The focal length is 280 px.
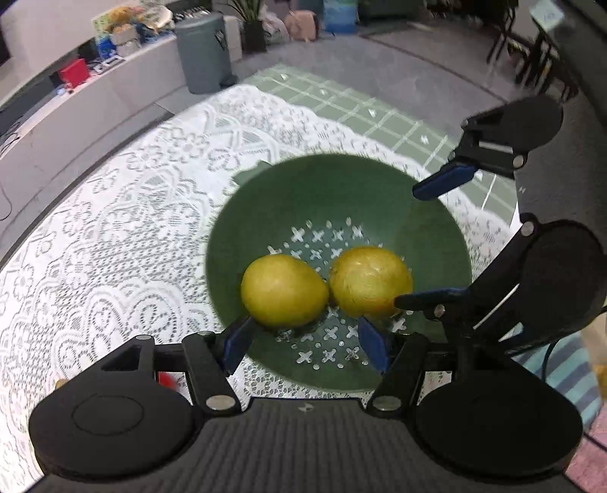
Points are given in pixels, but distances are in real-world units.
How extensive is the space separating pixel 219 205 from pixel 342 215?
0.140 meters

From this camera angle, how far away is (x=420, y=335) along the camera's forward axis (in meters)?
0.101

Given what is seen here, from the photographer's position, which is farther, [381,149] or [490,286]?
[381,149]

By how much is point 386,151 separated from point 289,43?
5.849 feet

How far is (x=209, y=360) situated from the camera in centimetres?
8.1

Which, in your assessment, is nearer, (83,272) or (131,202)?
(83,272)

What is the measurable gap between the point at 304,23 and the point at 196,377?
2.116 m

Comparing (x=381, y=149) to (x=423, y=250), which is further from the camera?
(x=381, y=149)

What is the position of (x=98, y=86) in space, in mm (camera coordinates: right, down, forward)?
(-954, -774, 875)

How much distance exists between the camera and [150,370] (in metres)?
0.068

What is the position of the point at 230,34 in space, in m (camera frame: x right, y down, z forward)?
(-0.420, -1.230, 1.198)

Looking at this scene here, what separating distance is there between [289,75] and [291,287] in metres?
0.465

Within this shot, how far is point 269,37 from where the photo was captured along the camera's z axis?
144.3 centimetres

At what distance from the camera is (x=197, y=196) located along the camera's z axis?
1.051ft

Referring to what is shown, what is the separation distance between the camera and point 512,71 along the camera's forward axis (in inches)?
69.29

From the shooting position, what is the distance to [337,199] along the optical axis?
0.888 ft

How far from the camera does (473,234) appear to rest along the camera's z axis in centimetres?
29.6

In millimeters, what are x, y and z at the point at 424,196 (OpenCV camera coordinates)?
(88, -42, 192)

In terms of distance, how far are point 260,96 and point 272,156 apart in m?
0.171

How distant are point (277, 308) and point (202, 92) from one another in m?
1.412

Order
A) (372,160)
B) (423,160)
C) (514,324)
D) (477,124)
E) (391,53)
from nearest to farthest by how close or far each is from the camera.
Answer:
(514,324)
(477,124)
(372,160)
(423,160)
(391,53)

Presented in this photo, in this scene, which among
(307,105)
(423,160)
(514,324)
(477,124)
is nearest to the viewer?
(514,324)

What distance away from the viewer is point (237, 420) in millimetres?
52
